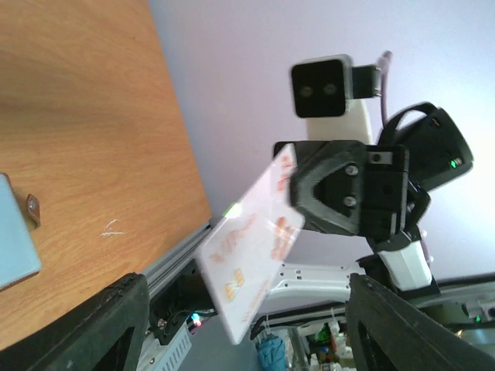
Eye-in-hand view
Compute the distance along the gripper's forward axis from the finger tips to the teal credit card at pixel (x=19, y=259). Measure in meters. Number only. 0.13
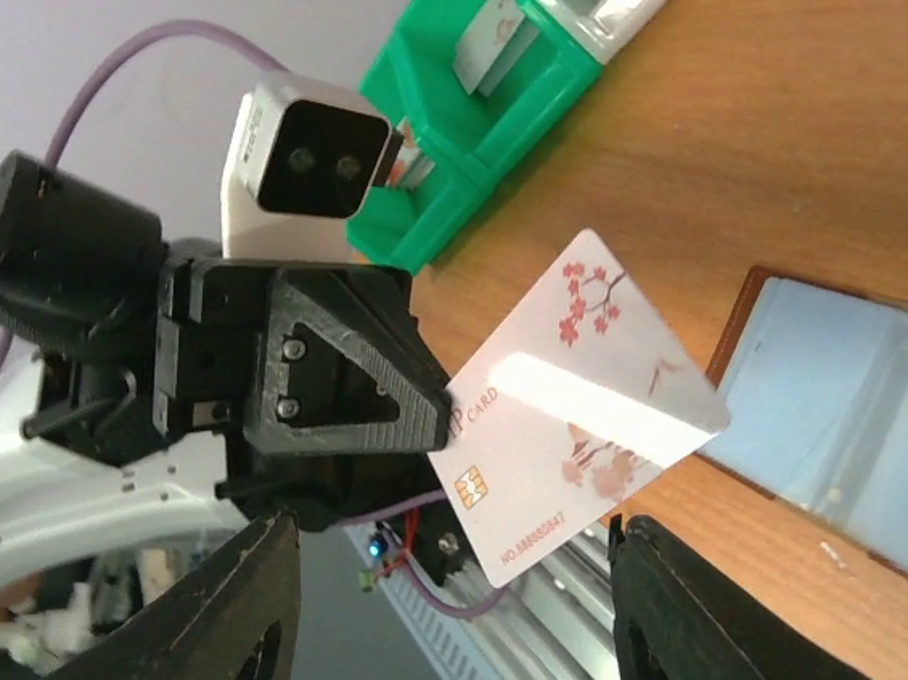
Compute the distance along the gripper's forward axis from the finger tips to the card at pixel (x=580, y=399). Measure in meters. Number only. 0.05
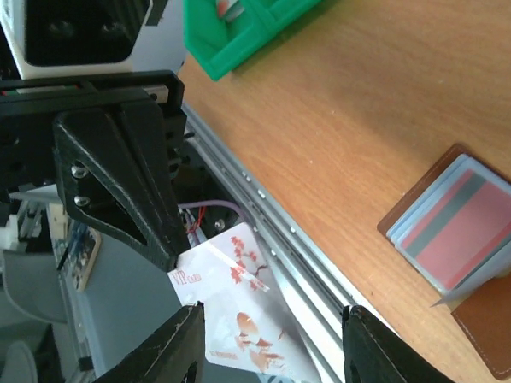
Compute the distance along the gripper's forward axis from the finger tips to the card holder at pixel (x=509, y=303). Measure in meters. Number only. 0.11
